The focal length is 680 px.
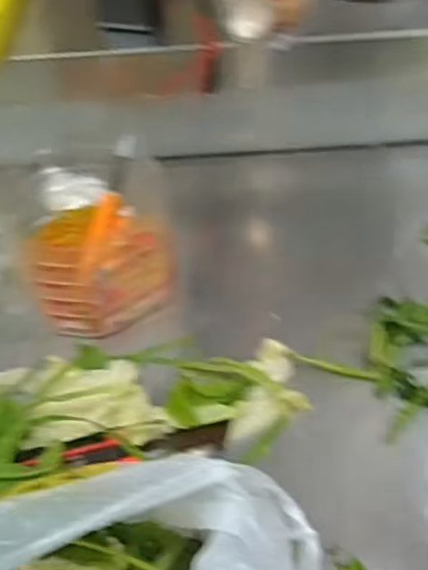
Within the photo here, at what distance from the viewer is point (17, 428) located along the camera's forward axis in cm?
47.8

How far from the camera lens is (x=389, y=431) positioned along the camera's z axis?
1.654 ft

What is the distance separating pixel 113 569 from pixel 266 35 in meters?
0.450

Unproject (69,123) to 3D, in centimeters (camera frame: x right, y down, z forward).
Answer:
(-15.2, -16.5, 76.7)

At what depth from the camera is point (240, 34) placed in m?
0.620

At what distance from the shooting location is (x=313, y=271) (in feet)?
3.842

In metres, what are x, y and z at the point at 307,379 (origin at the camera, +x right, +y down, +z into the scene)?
(0.075, 0.078, 0.539)

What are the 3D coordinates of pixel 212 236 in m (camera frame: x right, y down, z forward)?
(-0.002, -0.073, 1.152)

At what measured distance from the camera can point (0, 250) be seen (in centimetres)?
62.8

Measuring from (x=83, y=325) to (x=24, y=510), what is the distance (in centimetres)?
26.6

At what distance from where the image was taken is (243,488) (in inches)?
14.46

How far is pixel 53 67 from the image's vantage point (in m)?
0.727

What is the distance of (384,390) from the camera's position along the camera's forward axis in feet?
1.732

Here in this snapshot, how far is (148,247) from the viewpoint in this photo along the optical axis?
0.570 meters
